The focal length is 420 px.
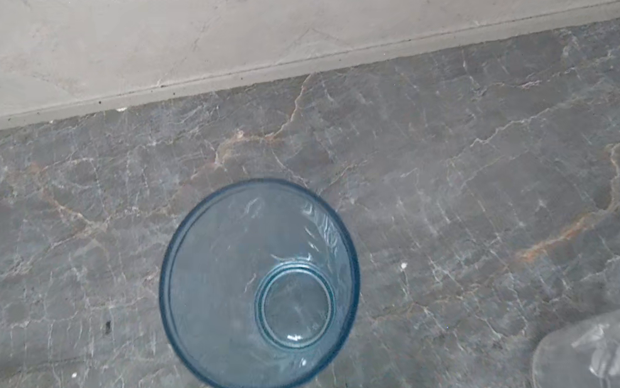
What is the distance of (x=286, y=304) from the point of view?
0.305 meters

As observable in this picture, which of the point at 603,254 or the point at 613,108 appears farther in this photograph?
the point at 613,108

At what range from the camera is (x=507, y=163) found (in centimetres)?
32.1

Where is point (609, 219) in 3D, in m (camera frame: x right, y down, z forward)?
(0.212, 0.017, 0.303)

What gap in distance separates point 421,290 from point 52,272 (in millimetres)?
282

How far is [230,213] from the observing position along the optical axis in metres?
0.190

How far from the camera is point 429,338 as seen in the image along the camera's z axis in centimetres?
28.9

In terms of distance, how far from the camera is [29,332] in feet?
1.031

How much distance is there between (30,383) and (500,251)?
0.353 m

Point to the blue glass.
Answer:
(257, 288)

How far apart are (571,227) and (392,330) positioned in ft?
0.478

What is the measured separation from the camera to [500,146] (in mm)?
325

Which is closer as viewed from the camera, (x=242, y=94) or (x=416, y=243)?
(x=416, y=243)

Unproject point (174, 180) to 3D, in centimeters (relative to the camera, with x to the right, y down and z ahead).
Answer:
(-11.1, -1.0, 34.1)

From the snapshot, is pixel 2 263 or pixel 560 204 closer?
pixel 560 204

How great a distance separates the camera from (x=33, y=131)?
1.202ft

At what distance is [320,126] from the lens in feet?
1.128

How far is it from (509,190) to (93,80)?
13.77 inches
